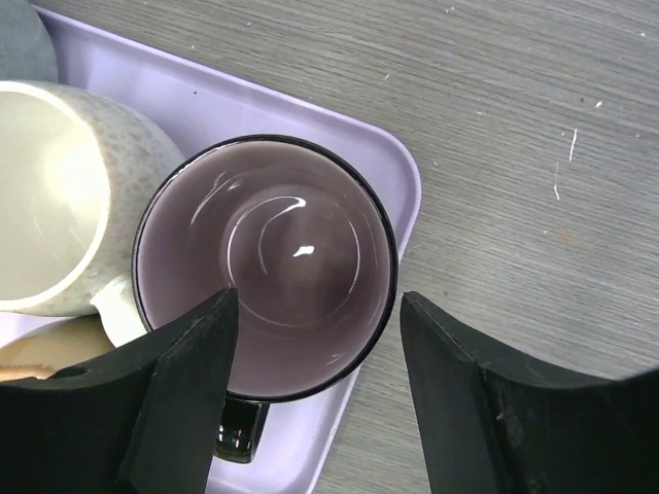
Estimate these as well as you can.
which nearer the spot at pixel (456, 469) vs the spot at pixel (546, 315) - The spot at pixel (456, 469).
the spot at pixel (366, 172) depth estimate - 21 centimetres.
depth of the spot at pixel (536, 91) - 21 centimetres.
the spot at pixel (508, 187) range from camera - 22 centimetres.
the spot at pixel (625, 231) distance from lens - 21 centimetres.
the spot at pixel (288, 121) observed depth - 22 centimetres.
